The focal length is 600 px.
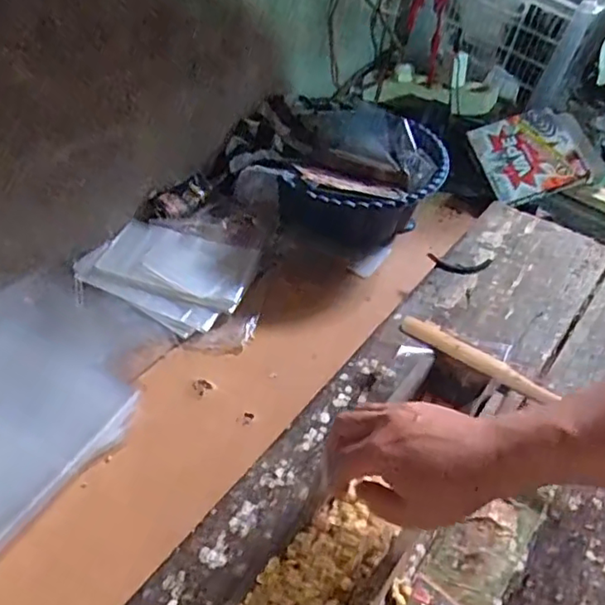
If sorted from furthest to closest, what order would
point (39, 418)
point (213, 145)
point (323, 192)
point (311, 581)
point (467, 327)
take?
point (213, 145) → point (323, 192) → point (467, 327) → point (39, 418) → point (311, 581)

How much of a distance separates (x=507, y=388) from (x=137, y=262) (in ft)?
1.513

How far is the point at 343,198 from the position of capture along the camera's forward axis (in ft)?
2.434

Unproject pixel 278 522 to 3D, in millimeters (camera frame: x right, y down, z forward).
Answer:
(-21, 193, 526)

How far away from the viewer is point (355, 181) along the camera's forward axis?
84.3 cm

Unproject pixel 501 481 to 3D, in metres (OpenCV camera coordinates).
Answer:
(0.137, 0.123, 0.412)

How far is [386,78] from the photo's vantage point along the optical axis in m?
1.057

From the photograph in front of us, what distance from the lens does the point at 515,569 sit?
50.7 centimetres

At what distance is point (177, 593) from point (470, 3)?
902 mm

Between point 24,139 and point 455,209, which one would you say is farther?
point 455,209

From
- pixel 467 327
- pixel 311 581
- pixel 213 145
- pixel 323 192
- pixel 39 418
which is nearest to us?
pixel 311 581

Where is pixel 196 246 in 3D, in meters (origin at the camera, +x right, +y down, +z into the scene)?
(-0.141, -0.074, 0.796)

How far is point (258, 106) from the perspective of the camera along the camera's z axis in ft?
2.887

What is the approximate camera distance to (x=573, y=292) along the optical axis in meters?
0.729

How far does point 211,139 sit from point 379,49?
1.256 ft

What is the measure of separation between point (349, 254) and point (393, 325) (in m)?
0.169

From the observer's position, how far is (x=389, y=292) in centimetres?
76.4

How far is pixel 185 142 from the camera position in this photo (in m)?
0.817

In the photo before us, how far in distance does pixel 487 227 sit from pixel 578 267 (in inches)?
5.01

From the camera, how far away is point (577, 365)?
654 millimetres

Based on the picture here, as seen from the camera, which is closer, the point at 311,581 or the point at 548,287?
the point at 311,581

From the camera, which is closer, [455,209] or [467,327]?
[467,327]

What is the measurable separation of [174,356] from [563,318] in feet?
1.480
